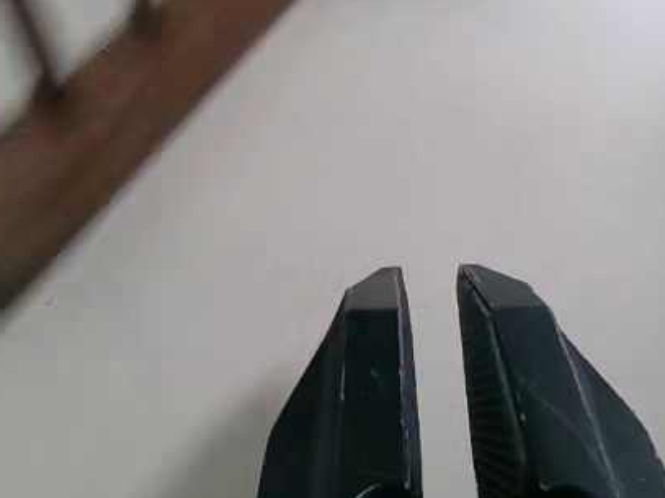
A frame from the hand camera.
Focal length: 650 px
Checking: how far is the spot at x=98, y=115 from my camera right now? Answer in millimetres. 159
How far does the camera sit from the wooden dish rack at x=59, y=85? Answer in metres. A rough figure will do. 0.16
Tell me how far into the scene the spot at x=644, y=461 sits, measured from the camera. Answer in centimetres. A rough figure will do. 6
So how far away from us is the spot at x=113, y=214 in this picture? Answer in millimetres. 157
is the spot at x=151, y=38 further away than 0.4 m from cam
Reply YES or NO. NO.
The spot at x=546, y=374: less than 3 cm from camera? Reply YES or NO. NO.
